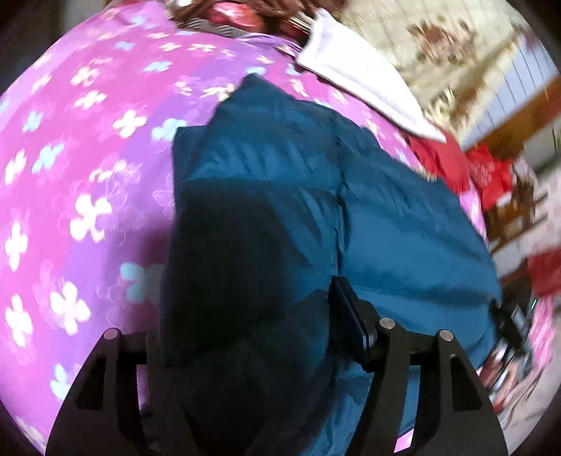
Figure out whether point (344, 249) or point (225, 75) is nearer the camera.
Point (344, 249).
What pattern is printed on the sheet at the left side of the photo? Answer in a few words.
Small white and pale blue flowers
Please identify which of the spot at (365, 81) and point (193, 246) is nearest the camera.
Point (193, 246).
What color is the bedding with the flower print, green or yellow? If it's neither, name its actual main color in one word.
Purple
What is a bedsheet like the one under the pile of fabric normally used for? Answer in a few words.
Covering a mattress
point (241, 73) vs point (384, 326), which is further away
Point (241, 73).
